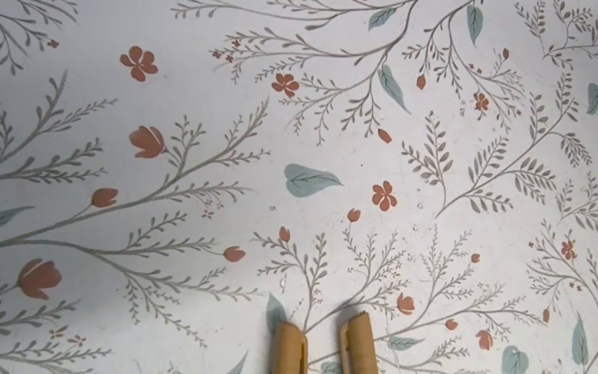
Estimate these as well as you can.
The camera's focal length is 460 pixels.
Q1. farther from camera: pixel (438, 95) or pixel (5, 72)?
A1. Pixel (438, 95).

Q2. What's the range from the camera to pixel (226, 331) (centimetres)?
A2. Approx. 21.7 centimetres.

Q3. Pixel (167, 18) is how far from the camera (centimetres)?
A3. Approx. 26.6 centimetres.

Q4. what depth is pixel (325, 277) at
Use centimetres.
A4. Approx. 23.9 centimetres.

